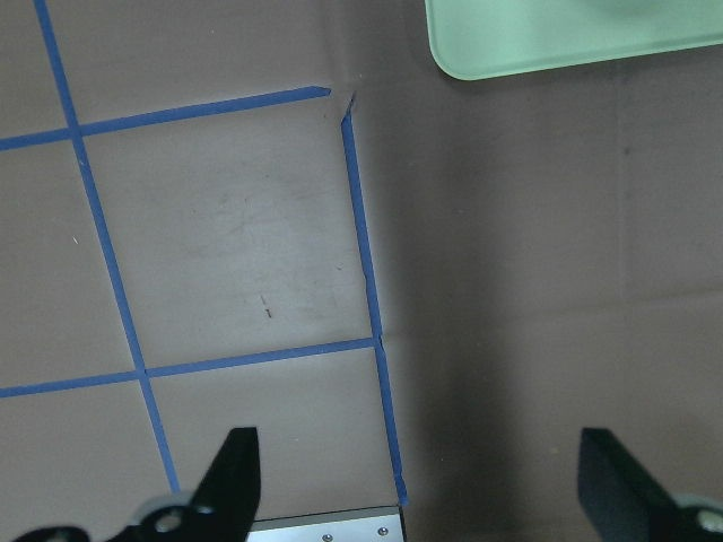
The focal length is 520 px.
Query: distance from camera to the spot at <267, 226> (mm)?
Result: Somewhere near 479 mm.
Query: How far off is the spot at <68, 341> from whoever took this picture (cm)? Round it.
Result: 51 cm from the camera.
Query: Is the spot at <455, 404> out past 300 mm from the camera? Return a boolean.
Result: true
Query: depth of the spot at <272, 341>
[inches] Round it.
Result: Maybe 20 in.
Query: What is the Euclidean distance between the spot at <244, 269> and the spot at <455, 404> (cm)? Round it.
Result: approx 25 cm
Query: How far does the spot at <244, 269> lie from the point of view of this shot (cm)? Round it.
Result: It's 49 cm away.
